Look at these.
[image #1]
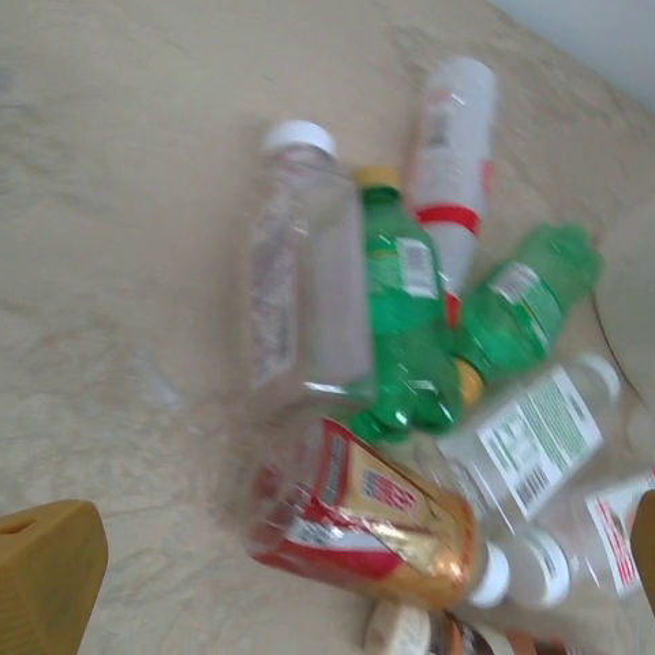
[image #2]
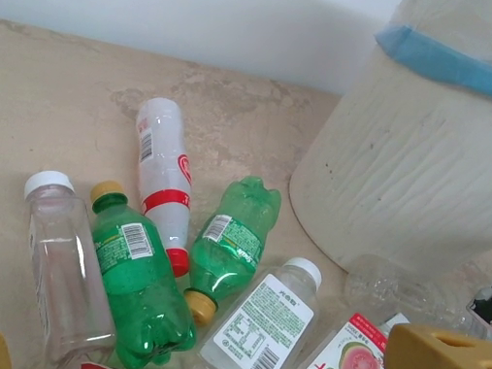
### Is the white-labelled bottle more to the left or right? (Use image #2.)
left

